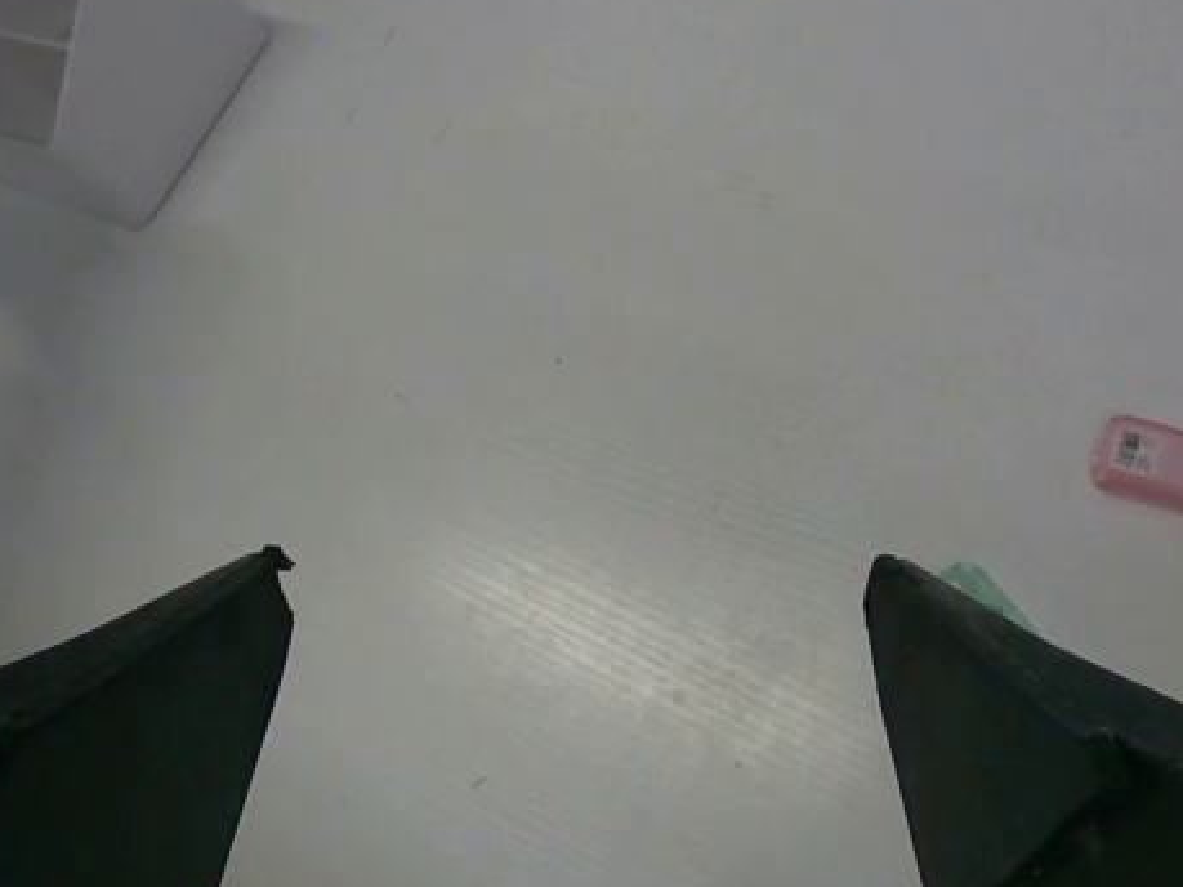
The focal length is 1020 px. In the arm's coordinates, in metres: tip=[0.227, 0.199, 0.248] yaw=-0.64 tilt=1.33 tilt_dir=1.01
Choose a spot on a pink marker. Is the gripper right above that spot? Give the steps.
Pink marker: pixel (1148, 460)
Spot straight below the gripper: (819, 781)
Offset right in the image ~ 0.121 m
Offset up in the image ~ 0.097 m
Image right, in the arm's axes = (cos(yaw), sin(yaw)) = (cos(-0.64), sin(-0.64)) = (0.802, -0.597)
Image up, in the arm's axes = (-sin(yaw), cos(yaw)) = (0.597, 0.802)
Move = offset right * image right + offset up * image up = 0.121 * (0.802, -0.597) + 0.097 * (0.597, 0.802) = (0.155, 0.006) m
Goal = tip + move = (0.227, 0.199) + (0.155, 0.006) = (0.382, 0.205) m
Distance to move = sqrt(0.155**2 + 0.006**2) = 0.155 m
Lined up (within 0.02 m)? 0.155 >= 0.02, so no
